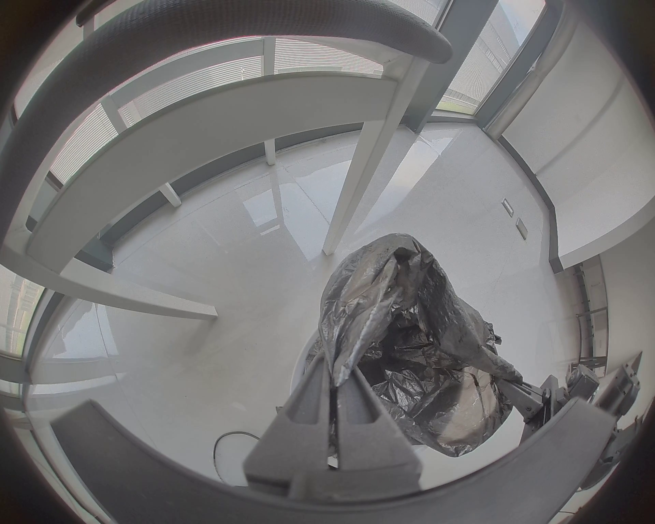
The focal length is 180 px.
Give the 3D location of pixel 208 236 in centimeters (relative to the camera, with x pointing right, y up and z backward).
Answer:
(-32.5, 7.2, -42.5)

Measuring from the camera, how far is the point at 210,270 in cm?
40.0

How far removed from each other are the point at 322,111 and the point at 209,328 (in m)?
0.46

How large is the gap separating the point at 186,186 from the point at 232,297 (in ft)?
1.26

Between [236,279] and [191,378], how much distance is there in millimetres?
277

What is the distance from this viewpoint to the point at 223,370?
33.3cm

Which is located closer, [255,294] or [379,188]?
[255,294]

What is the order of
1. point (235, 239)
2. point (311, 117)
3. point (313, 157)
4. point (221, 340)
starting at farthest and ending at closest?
1. point (313, 157)
2. point (235, 239)
3. point (221, 340)
4. point (311, 117)

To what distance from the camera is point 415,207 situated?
58.4 cm

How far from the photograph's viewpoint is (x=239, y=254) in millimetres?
427

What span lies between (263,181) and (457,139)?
1355mm

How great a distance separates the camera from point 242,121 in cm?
7.4

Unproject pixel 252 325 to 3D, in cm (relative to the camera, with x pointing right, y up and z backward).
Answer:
(-17.5, -14.5, -38.0)

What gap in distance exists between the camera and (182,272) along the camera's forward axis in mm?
382

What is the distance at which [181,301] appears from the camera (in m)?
0.24

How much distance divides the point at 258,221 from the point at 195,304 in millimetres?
272

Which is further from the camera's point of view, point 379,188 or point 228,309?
point 379,188

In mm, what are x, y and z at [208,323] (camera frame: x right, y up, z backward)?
(-285, -144, -360)

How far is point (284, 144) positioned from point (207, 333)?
2.089 feet

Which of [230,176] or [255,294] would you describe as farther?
[230,176]

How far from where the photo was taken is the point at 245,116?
0.07 meters

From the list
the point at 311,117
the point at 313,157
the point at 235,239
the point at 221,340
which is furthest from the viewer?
the point at 313,157

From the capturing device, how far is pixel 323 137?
2.041 ft
